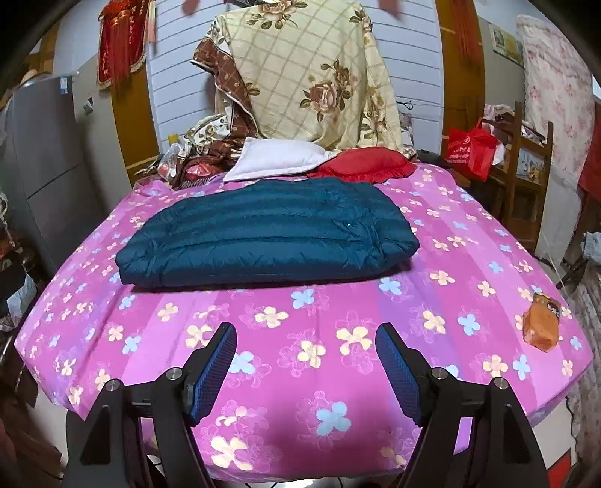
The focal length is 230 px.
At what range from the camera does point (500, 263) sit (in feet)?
1.202

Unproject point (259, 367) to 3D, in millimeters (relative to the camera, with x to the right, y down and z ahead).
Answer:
(-52, 122, 259)

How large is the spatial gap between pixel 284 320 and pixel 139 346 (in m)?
0.236

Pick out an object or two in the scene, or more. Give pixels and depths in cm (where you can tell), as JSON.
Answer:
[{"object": "sheet", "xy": [450, 262], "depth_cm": 38.2}, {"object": "floral quilt", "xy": [311, 75], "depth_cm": 82.7}, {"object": "white pillow", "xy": [274, 158], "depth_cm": 81.5}, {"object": "orange packet", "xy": [541, 322]}, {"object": "red bag", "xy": [469, 146], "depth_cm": 87.8}, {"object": "red cushion", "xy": [360, 163], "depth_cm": 73.1}]

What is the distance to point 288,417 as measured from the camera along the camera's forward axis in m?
0.209

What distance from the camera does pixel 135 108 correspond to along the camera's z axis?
0.916m

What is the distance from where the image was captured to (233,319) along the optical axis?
32.0cm

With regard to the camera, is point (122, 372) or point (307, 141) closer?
point (122, 372)

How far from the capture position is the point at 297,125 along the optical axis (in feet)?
3.326

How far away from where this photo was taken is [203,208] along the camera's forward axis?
1.433ft

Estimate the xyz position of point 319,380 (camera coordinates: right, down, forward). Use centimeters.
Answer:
(1.9, 13.0, 24.2)

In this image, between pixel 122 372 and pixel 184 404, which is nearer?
pixel 184 404

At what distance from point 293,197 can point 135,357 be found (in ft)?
1.280

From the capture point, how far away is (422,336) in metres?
0.271

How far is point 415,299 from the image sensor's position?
32.3 cm

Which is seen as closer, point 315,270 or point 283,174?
point 315,270

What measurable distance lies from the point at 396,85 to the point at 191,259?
4.450 feet

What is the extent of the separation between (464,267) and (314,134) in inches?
36.98
